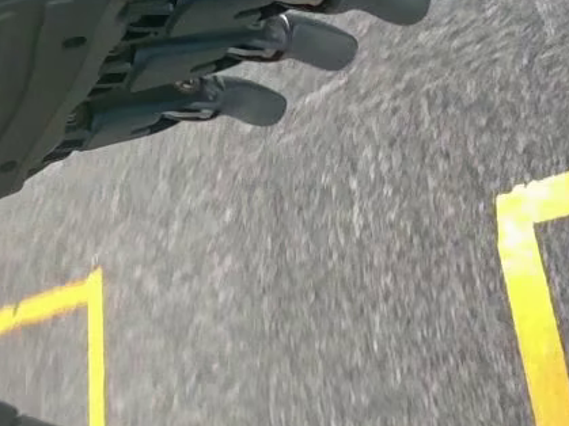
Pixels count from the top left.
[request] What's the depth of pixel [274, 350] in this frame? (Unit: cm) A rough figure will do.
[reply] The depth is 76 centimeters.
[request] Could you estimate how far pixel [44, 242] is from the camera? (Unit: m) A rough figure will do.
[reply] The depth is 1.12 meters.
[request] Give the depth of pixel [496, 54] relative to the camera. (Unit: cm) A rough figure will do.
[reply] Depth: 62 centimeters.
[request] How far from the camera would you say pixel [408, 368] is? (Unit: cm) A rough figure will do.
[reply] Around 65 centimeters.
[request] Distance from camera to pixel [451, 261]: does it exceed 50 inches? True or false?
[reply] False
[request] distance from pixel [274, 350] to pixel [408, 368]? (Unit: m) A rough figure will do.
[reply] The distance is about 0.19 meters.
